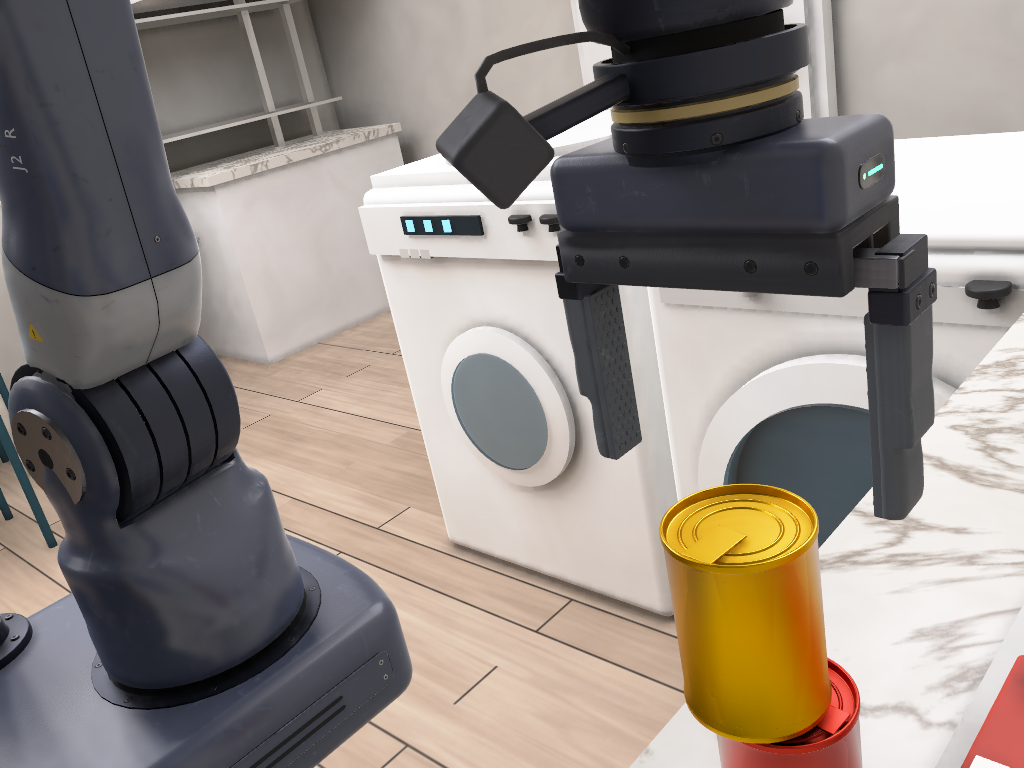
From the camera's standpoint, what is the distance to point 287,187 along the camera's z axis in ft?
13.75

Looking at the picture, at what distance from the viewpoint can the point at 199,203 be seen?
4074mm

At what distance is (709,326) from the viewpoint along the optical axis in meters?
1.48

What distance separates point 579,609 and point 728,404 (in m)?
0.79

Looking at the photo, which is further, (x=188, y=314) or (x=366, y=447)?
(x=366, y=447)

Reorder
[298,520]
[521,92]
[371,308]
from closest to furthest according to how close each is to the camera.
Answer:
[298,520]
[521,92]
[371,308]

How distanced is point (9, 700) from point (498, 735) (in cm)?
125.3

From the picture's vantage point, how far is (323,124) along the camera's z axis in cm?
508.0

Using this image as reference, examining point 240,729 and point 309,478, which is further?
point 309,478

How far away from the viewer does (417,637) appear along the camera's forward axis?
2078 millimetres

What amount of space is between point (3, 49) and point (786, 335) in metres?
1.17

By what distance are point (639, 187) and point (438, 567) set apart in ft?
6.92

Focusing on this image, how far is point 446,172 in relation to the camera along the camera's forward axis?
1.89m

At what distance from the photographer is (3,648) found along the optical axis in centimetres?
67.1

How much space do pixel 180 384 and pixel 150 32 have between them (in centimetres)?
439.1

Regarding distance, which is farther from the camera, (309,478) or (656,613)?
(309,478)

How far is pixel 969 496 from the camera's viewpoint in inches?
25.19

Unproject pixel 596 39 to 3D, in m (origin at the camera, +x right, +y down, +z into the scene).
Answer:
(0.026, -0.106, 0.278)

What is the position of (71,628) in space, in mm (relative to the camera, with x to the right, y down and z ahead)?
(-337, 187, 692)

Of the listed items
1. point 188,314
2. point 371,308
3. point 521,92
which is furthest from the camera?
point 371,308

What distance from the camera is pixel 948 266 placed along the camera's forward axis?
1.19 metres

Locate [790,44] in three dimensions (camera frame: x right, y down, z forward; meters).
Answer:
(0.085, -0.103, 0.275)

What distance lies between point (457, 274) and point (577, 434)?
43.1 centimetres
